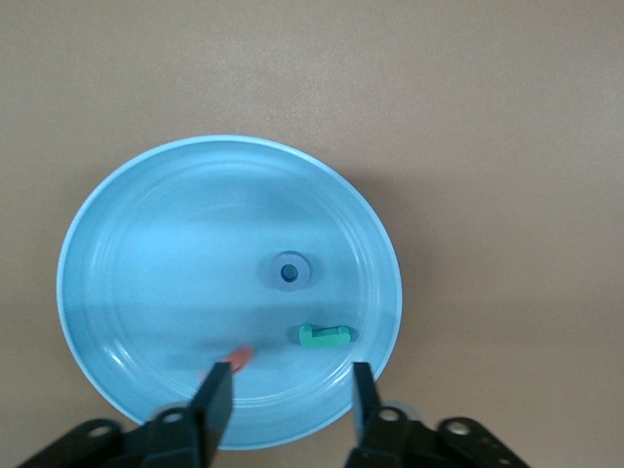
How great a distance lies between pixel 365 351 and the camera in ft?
0.796

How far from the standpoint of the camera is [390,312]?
22.8cm

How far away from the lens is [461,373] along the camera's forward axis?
0.887ft

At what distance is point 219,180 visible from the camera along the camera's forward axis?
218mm

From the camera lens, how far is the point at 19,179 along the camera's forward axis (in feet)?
0.709

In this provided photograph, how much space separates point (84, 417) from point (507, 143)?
0.332m

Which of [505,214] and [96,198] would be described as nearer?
[96,198]

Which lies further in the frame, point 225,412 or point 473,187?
point 473,187

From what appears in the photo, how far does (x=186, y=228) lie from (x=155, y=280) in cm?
3.9

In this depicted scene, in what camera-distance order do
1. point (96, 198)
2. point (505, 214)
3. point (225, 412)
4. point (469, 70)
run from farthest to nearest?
point (505, 214)
point (469, 70)
point (96, 198)
point (225, 412)

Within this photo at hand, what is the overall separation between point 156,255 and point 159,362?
71mm

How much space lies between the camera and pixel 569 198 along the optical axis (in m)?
0.243

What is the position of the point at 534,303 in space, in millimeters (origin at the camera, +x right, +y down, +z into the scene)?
(153, 45, 260)

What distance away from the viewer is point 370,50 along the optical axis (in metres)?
0.212

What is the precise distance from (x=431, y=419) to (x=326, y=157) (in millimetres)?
206

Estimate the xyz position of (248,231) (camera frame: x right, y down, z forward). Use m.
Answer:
(-0.040, -0.004, 0.228)

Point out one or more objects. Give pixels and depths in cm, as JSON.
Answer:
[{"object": "blue plate", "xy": [146, 253], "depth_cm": 22.6}]

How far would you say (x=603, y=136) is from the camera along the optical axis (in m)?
0.234
